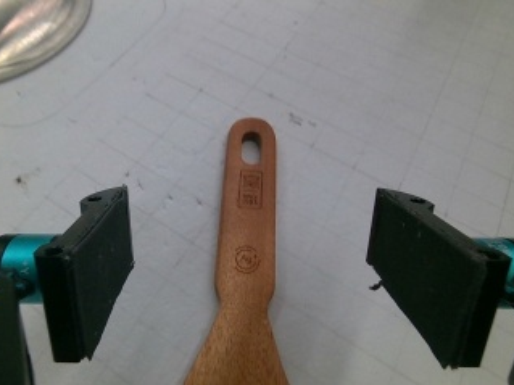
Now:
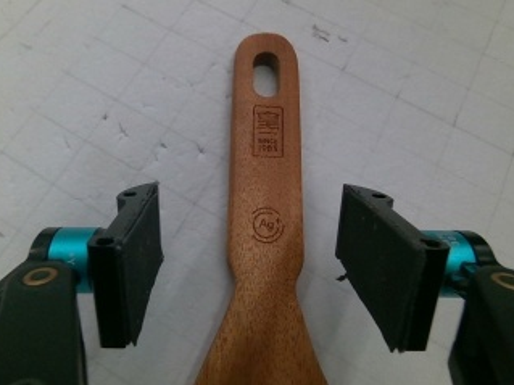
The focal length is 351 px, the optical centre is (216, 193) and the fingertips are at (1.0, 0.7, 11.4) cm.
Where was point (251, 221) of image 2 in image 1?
[235, 255]
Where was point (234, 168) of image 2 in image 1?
[223, 216]
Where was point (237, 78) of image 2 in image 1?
[229, 149]
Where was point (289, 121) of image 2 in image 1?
[267, 182]
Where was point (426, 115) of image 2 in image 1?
[376, 182]
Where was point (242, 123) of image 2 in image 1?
[231, 182]
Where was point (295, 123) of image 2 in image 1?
[272, 184]
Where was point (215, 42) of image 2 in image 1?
[214, 123]
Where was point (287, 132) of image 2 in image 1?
[265, 191]
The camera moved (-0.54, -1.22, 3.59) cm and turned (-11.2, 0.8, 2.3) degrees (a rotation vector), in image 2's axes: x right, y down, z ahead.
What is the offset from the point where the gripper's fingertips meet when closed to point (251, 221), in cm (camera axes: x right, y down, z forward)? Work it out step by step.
Match in image 1: (235, 255)
Lens distortion: small
Without the rotation = (235, 255) rotated by (11.2, -0.8, -2.3) degrees = (231, 185)
Parallax in y = 185 − 221 = -36 px
Pixels from centre = 185 − 193 = -8 px
Depth = (focal length × move down − pixels from centre × move ahead) ÷ parallax = (351 × (-1.22) − (-8) × 3.59) ÷ (-36) = (-428.22 − (-28.72)) ÷ (-36) = -399.5 ÷ (-36) = 11.1 cm
Right of the camera = (x − centre x) × depth ÷ focal length = (251 − 216) × 11.1 ÷ 351 = 1.1 cm
Down from the camera = (y − centre y) × depth ÷ focal length = (221 − 193) × 11.1 ÷ 351 = 0.9 cm
From the fingertips = (right, down, depth) − fingertips = (1.1, 0.9, 11.1) − (1.0, 0.7, 11.4) = (0.1, 0.2, -0.3) cm
Between the fingers? yes
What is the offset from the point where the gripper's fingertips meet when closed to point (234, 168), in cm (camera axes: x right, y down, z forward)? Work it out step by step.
Match in image 1: (223, 216)
Lens distortion: small
Without the rotation = (223, 216) rotated by (11.2, -0.8, -2.3) degrees = (218, 147)
Parallax in y = 147 − 168 = -21 px
Pixels from centre = 147 − 193 = -46 px
Depth = (focal length × move down − pixels from centre × move ahead) ÷ parallax = (351 × (-1.22) − (-46) × 3.59) ÷ (-21) = (-428.22 − (-165.14)) ÷ (-21) = -263.08 ÷ (-21) = 12.5 cm
Right of the camera = (x − centre x) × depth ÷ focal length = (234 − 216) × 12.5 ÷ 351 = 0.6 cm
Down from the camera = (y − centre y) × depth ÷ focal length = (168 − 193) × 12.5 ÷ 351 = -0.9 cm
From the fingertips = (right, down, depth) − fingertips = (0.6, -0.9, 12.5) − (1.0, 0.7, 11.4) = (-0.4, -1.6, 1.1) cm
Between the fingers? no
